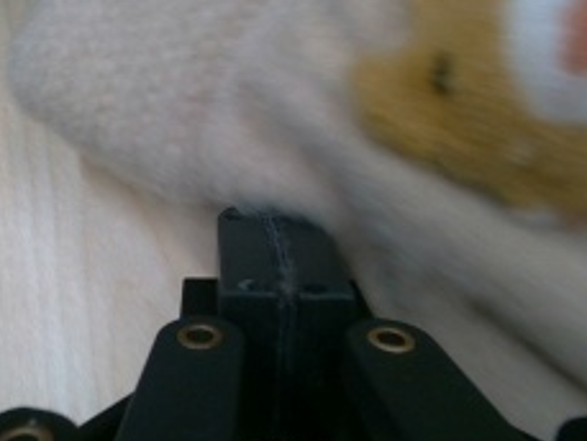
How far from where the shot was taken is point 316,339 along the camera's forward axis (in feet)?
0.247

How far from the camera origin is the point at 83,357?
0.374 feet

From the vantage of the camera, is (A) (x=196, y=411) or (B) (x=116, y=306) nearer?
(A) (x=196, y=411)

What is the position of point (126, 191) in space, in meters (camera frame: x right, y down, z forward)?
(-0.040, -0.007, 0.129)

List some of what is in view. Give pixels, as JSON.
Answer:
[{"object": "blurred sock", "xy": [203, 62]}]

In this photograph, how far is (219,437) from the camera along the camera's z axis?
0.053m

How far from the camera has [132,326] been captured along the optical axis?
11.7 cm

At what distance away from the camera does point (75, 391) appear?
111 millimetres

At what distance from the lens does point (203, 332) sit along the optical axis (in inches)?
2.68

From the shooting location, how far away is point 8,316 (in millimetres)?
117

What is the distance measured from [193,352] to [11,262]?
79 mm

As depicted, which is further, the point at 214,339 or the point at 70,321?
the point at 70,321

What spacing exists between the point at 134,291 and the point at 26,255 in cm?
2.8

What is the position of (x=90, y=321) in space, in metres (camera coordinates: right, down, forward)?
(-0.044, 0.022, 0.117)

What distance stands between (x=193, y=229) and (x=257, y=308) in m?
0.057

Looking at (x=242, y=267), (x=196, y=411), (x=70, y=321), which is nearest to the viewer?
(x=196, y=411)

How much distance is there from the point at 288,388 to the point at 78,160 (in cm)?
8.5

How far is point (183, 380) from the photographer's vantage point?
59 millimetres
